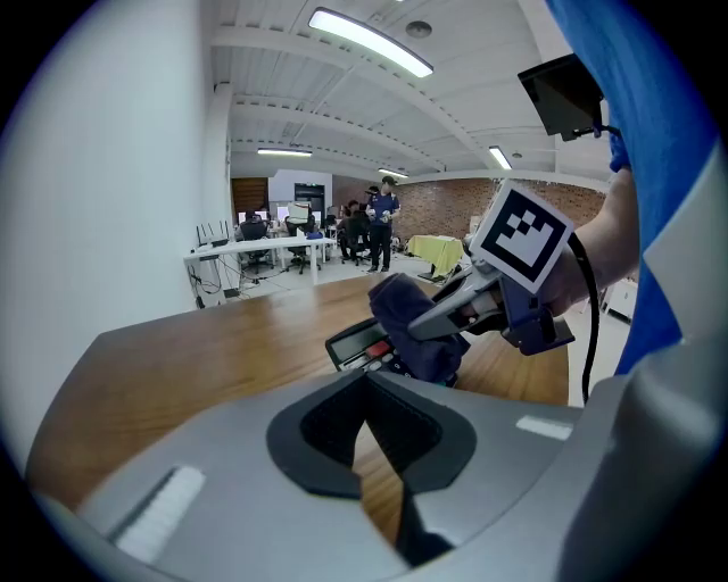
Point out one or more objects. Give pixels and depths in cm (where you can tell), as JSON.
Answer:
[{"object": "calculator", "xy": [355, 340]}, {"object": "cloth", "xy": [398, 304], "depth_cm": 19.7}]

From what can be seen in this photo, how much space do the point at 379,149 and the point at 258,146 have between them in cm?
270.1

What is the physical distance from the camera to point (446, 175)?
391.7cm

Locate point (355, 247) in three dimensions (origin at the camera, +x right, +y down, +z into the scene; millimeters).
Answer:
(-133, -823, 3241)

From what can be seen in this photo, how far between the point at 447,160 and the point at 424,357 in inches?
204.95

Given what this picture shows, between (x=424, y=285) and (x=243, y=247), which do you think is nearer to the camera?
(x=424, y=285)

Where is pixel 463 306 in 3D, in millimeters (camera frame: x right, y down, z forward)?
(92, 15, 142)

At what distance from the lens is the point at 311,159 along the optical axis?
3.56 m

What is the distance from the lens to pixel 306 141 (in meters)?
2.91

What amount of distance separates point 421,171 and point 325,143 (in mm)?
2947

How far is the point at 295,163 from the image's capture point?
3.48 m

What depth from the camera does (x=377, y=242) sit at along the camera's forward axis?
2.69 metres

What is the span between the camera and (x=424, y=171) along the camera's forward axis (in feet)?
14.44

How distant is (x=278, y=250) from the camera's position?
3438mm

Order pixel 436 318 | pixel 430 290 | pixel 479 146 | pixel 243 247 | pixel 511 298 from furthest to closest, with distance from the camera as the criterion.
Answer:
pixel 479 146, pixel 243 247, pixel 430 290, pixel 436 318, pixel 511 298

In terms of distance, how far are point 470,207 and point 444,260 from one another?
263.7cm

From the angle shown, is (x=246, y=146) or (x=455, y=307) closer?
(x=455, y=307)

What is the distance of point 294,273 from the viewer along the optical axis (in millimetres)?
2870
